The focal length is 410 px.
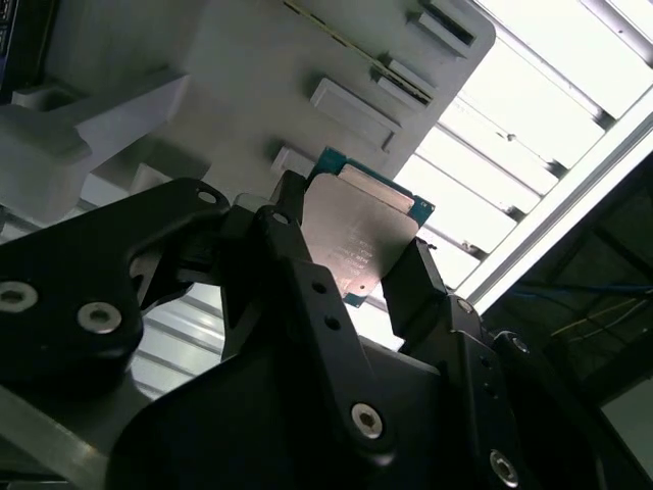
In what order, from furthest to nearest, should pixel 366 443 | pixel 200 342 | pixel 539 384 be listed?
pixel 200 342 → pixel 539 384 → pixel 366 443

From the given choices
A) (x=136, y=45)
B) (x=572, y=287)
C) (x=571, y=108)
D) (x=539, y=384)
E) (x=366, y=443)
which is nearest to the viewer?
(x=366, y=443)

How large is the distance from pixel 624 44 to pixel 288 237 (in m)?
0.26

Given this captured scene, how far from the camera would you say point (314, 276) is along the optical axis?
0.09m

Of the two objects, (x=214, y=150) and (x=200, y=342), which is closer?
(x=214, y=150)

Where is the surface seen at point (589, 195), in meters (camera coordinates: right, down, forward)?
(0.184, -0.033, 0.279)

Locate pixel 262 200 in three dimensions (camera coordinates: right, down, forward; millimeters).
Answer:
(-19, -13, 124)

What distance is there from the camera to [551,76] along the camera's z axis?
0.24 meters

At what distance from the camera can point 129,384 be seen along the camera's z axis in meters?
0.06

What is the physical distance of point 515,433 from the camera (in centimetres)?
7.5

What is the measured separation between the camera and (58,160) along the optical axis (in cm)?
12.1

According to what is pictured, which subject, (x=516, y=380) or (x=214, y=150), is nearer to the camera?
(x=516, y=380)

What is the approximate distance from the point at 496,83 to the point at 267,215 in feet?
0.67

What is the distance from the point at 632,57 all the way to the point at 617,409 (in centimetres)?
123.6

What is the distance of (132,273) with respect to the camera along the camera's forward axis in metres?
0.08

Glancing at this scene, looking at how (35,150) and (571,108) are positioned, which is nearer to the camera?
(35,150)

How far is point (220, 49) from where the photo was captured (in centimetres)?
23.0

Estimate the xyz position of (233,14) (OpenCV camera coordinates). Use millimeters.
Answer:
(-51, -126, 221)

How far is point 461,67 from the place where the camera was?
0.23 m

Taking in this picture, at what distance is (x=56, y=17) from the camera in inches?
8.69

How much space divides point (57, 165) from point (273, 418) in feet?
0.35

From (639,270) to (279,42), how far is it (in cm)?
141.8

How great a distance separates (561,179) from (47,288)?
0.990 ft
